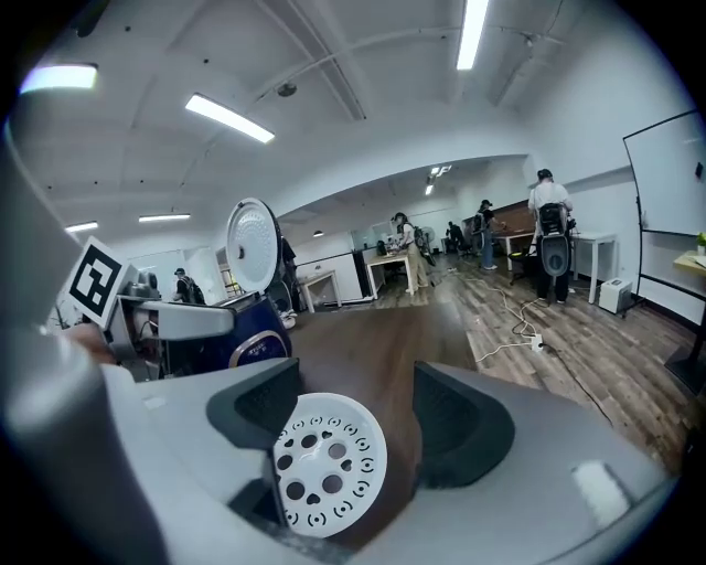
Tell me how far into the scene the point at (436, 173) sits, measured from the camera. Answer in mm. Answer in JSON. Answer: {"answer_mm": 4015}
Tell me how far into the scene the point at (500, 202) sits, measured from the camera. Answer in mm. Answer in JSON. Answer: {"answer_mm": 2937}
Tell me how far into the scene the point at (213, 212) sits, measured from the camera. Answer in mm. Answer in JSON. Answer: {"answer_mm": 3706}
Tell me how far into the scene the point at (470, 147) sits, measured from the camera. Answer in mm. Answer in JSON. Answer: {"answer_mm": 1900}
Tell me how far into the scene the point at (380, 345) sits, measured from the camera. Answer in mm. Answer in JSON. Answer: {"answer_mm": 432}
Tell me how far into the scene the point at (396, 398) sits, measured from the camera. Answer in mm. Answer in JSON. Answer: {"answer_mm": 254}
